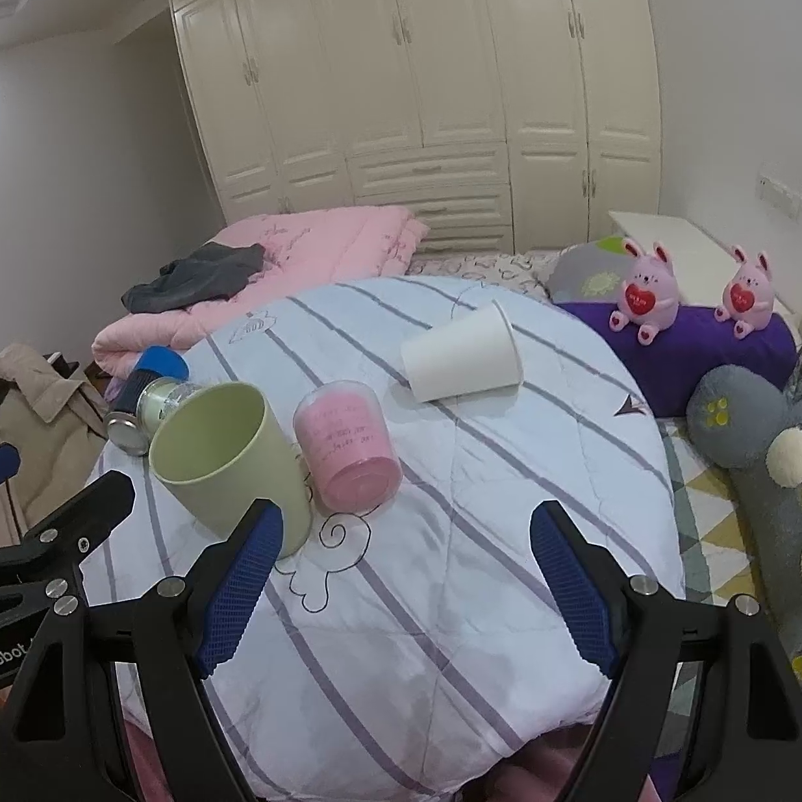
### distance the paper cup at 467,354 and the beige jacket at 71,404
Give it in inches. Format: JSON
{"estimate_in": 35.5}

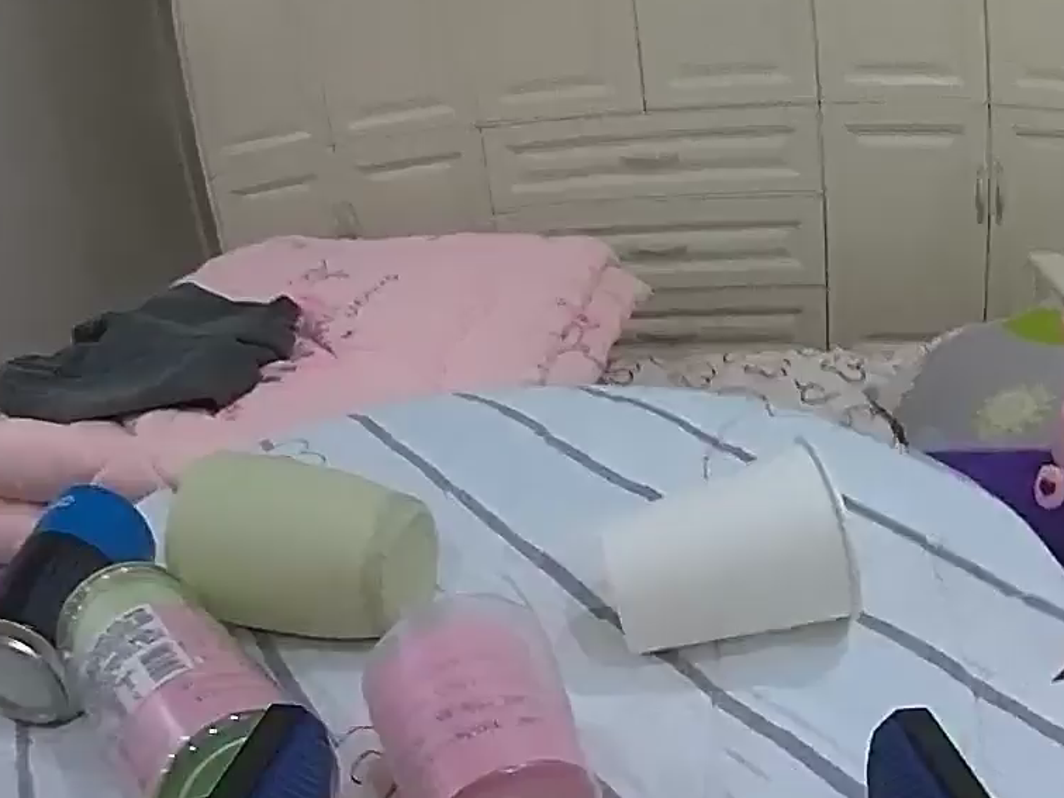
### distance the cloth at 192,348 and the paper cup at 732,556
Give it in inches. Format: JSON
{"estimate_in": 38.1}

